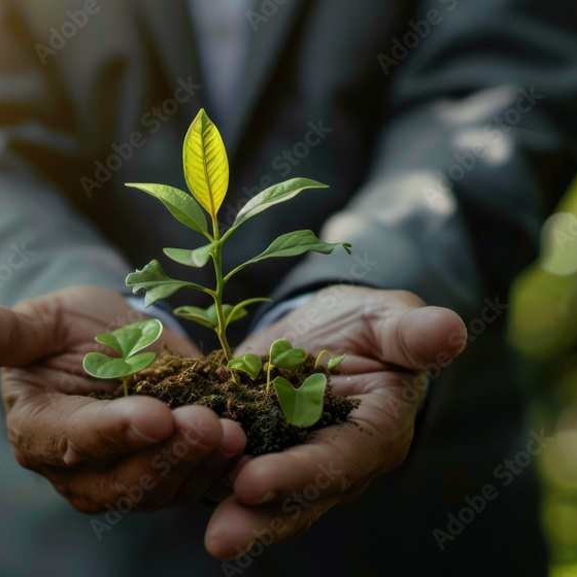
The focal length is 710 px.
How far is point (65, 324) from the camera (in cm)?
31.4
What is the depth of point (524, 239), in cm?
40.7
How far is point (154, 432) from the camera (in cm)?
21.6
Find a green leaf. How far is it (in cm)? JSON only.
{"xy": [293, 247], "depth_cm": 26.3}
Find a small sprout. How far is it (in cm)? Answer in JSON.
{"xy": [209, 202], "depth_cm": 28.2}
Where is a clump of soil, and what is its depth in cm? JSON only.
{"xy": [236, 396], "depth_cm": 27.1}
